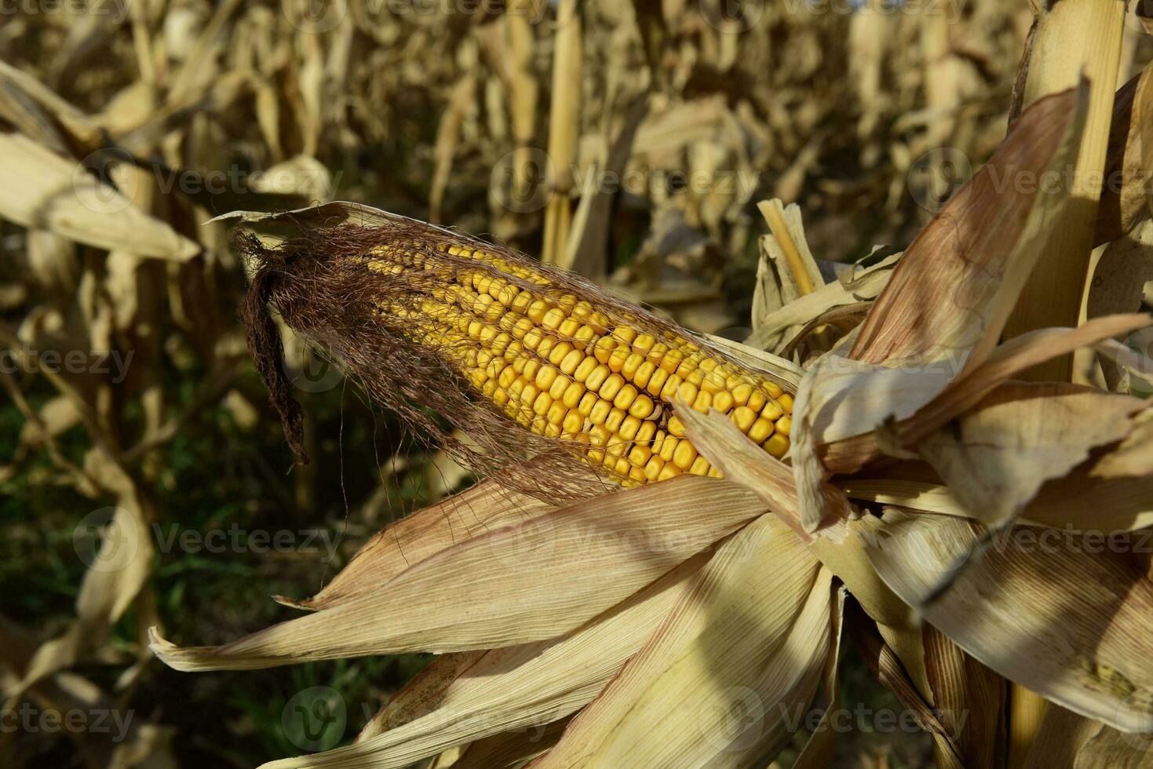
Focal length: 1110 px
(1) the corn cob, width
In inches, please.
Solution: 1.7 inches
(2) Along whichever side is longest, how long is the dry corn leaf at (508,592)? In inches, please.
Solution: 7.0 inches
